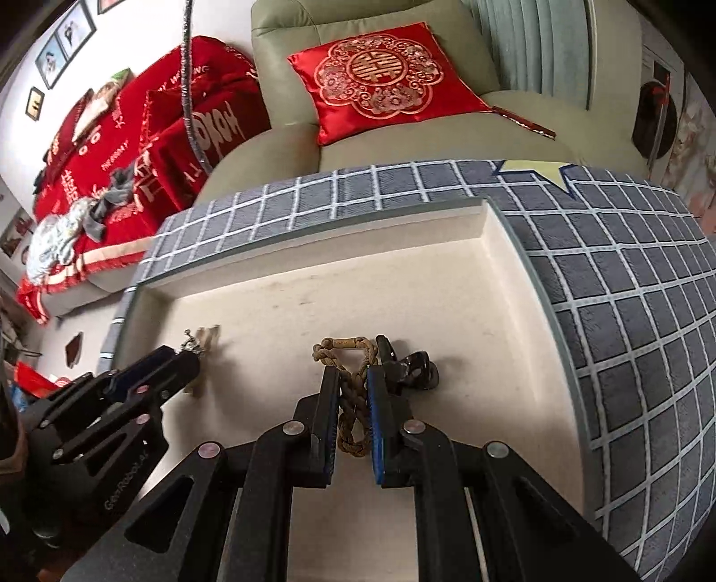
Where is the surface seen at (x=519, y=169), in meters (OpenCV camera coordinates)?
(0.165, -0.133, 0.207)

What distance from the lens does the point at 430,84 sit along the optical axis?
460mm

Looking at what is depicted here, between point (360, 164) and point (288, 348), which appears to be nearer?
point (288, 348)

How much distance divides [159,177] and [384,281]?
707 mm

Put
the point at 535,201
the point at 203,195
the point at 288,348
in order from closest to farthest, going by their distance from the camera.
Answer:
the point at 288,348 < the point at 535,201 < the point at 203,195

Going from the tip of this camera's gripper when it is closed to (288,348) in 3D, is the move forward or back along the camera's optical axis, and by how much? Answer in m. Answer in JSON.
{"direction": "forward", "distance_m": 0.031}

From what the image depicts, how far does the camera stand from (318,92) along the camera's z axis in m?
0.522

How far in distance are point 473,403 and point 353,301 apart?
91 millimetres

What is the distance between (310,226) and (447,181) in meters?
0.134

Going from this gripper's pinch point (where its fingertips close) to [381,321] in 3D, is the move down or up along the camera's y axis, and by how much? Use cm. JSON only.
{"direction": "up", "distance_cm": 2.8}

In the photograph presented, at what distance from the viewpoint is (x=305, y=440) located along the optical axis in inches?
2.82

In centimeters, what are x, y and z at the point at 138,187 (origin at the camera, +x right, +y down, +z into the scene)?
(-57.8, -32.2, 53.4)

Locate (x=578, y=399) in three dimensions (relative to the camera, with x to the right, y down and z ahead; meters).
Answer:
(0.095, 0.039, 0.080)

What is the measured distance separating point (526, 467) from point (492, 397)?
72 millimetres

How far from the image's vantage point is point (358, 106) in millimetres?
493

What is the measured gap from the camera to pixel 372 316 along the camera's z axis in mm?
159

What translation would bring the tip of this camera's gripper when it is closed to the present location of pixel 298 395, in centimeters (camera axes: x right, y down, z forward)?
(-2.9, 1.3, 1.4)

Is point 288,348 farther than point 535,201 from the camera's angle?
No

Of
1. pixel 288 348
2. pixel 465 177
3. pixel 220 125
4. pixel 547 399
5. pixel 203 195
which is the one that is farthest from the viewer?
pixel 220 125

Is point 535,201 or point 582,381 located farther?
point 535,201

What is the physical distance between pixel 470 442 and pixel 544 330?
6.4cm

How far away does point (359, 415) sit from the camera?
0.384ft

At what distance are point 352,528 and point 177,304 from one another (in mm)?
218

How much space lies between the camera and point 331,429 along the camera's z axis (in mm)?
76

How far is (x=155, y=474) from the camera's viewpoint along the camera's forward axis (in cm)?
12.9

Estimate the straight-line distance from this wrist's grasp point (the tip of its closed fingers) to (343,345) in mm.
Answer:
25

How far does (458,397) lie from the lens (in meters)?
0.124
